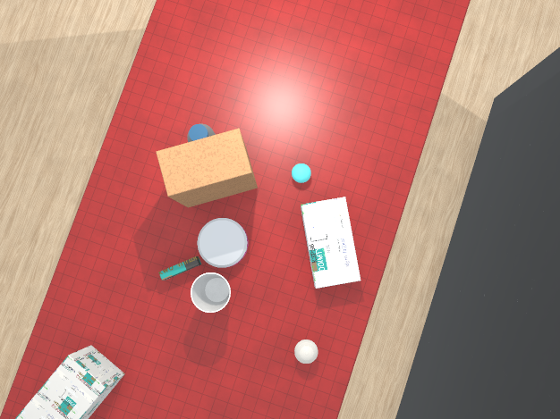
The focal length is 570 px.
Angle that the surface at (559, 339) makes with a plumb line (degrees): 0 deg
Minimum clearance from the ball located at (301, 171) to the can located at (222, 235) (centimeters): 12.3 cm
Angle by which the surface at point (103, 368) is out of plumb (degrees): 0 deg
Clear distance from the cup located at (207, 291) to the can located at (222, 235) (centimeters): 1.4 cm
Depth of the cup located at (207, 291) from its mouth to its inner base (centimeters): 8.5 cm
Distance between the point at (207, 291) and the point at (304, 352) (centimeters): 19.6 cm
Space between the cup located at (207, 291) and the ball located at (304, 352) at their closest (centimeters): 14.0 cm
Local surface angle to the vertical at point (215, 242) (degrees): 90 deg
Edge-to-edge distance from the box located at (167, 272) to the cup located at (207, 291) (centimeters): 2.7 cm
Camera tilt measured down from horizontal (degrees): 85 deg
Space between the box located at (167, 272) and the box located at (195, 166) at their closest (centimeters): 8.8 cm
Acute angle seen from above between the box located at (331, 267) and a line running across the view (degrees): 80 deg
